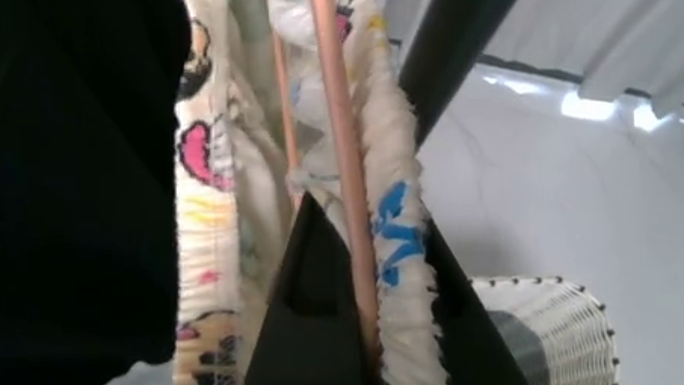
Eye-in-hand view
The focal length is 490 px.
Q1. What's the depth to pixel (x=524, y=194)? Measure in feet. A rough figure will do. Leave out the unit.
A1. 4

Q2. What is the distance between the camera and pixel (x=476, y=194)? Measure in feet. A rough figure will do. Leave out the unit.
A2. 4

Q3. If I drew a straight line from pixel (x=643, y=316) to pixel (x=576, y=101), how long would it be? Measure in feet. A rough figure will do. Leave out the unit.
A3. 2

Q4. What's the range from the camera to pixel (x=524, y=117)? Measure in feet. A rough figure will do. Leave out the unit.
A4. 4

